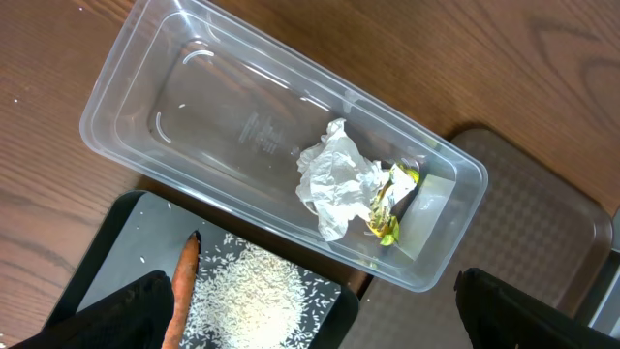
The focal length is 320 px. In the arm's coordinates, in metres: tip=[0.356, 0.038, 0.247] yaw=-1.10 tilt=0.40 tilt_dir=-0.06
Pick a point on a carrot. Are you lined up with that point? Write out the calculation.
Carrot: at (184, 279)
Spot straight below the gripper: (261, 180)
Error right in the picture ≈ -0.080 m
Error up in the picture ≈ -0.100 m
Picture right, in the arm's axes = (cos(yaw), sin(yaw)) = (cos(-1.10), sin(-1.10)) = (0.454, -0.891)
Picture up, in the arm's axes = (-sin(yaw), cos(yaw)) = (0.891, 0.454)
Move = error right × picture right + error up × picture up = -0.080 × (0.454, -0.891) + (-0.100) × (0.891, 0.454) = (-0.125, 0.026) m
Goal = tip + move = (0.356, 0.038) + (-0.125, 0.026) = (0.231, 0.064) m
Length of the move = √((-0.125)² + 0.026²) = 0.128 m
Lined up (within 0.02 m)? 0.128 ≥ 0.02, so no
